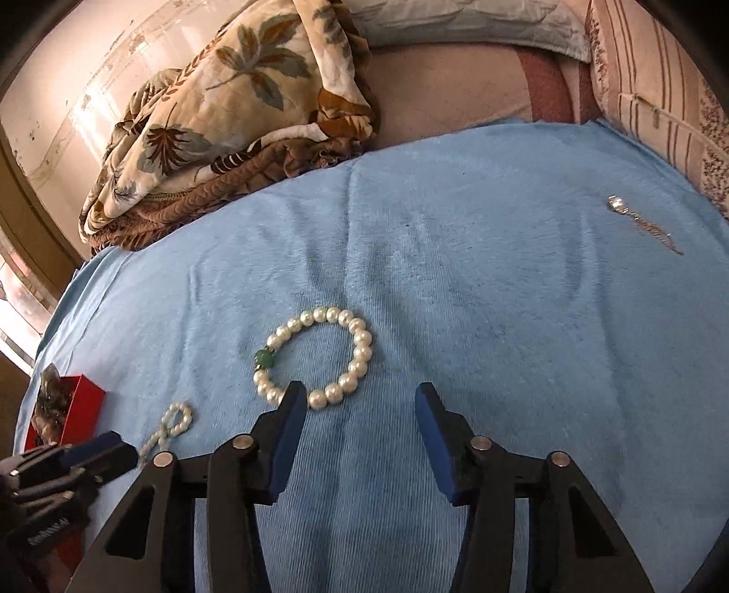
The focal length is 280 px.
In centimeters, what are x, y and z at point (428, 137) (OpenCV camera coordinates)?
(9.6, -24.7, 32.4)

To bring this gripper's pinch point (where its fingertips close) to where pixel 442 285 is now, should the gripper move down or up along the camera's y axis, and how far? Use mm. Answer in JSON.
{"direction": "up", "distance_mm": 54}

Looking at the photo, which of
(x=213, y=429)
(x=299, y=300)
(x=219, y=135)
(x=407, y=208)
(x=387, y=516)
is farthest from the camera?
(x=219, y=135)

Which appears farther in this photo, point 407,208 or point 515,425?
point 407,208

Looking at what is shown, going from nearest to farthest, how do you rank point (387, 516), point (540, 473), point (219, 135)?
point (540, 473) < point (387, 516) < point (219, 135)

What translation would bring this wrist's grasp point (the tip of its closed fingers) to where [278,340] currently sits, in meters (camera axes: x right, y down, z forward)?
(-0.050, -0.022, 0.035)

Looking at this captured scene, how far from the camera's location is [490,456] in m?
0.07

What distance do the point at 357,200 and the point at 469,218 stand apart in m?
0.11

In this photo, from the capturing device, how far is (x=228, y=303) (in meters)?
0.21

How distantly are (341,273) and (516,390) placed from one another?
0.426 feet

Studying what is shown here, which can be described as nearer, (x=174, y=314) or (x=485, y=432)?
(x=485, y=432)

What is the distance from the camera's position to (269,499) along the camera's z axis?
0.06m

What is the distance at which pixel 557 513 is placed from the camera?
0.141 ft

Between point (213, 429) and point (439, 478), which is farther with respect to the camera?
point (213, 429)

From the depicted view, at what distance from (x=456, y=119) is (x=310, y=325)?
14.05 inches

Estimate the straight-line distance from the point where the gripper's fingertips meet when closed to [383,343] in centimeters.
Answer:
2.9

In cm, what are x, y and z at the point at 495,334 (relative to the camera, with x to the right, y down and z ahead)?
(6.8, 0.9, 12.7)

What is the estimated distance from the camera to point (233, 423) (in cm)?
14.2

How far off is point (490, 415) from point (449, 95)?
1.305 ft

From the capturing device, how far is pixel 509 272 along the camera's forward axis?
14.7 cm

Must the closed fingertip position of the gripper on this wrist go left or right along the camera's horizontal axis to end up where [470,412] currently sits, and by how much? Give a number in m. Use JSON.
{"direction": "right", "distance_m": 0.047}

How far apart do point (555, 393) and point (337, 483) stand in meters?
0.11

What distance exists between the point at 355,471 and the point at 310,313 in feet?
0.31

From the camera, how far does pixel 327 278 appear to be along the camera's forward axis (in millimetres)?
188

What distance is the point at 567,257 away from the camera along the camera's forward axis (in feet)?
0.45

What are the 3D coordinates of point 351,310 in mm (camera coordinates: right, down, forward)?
(-4, -3, 165)

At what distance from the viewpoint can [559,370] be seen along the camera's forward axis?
0.344ft
